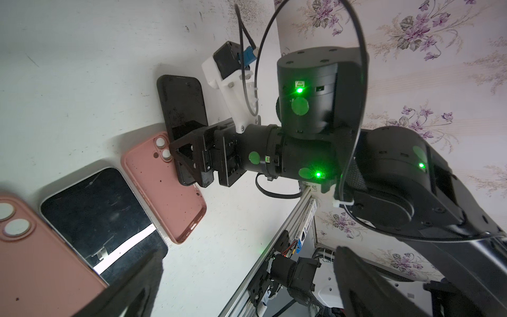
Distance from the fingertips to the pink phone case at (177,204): 0.220 m.
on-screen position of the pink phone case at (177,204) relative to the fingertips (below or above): Above.
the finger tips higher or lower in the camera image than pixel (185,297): Higher.
